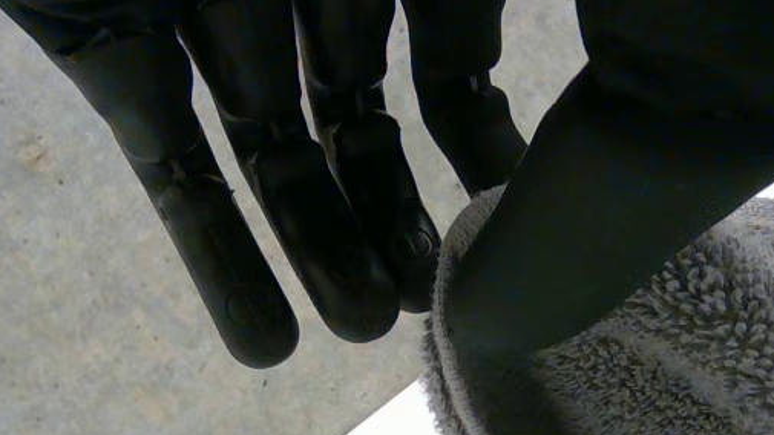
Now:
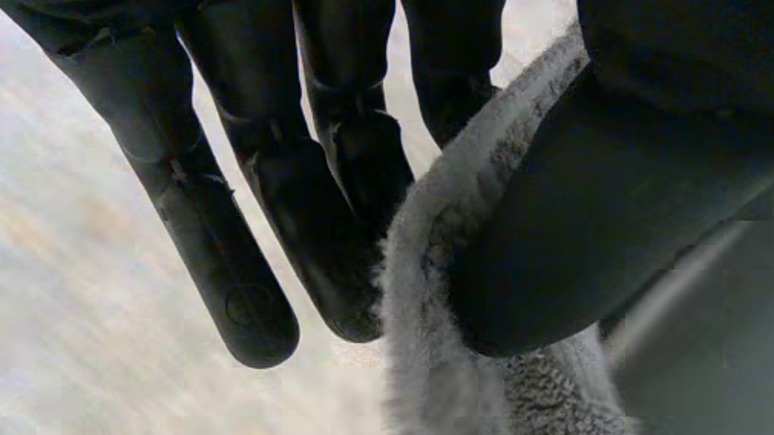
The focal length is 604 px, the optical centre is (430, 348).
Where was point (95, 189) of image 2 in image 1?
[36, 125]
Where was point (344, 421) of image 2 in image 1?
[255, 397]
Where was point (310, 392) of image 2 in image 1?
[226, 363]
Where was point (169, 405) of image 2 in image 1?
[79, 352]
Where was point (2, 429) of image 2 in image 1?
out of view
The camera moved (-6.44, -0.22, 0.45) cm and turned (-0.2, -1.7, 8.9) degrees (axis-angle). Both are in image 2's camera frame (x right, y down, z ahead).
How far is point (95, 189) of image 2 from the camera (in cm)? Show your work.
Same point in image 1: (36, 125)
Lens distortion: small
With the camera's turn undone = (36, 125) rotated by (0.2, 1.7, -8.9) degrees = (31, 188)
Shift in x = 31 - 95 = -64 px
Pixels from centre = 31 - 430 = -399 px
Depth = (focal length * move right - pixels from centre * move ahead) / shift = (604 * (-6.44) - (-399) * 0.45) / (-64) = (-3889.76 - (-179.55)) / (-64) = -3710.21 / (-64) = 58.0 cm
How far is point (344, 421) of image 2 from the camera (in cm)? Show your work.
Same point in image 1: (255, 397)
Lens distortion: small
With the camera's turn undone = (255, 397) rotated by (0.2, 1.7, -8.9) degrees = (284, 419)
Shift in x = 284 - 344 = -60 px
Pixels from centre = 284 - 430 = -146 px
Depth = (focal length * move right - pixels from centre * move ahead) / shift = (604 * (-6.44) - (-146) * 0.45) / (-60) = (-3889.76 - (-65.7)) / (-60) = -3824.06 / (-60) = 63.7 cm
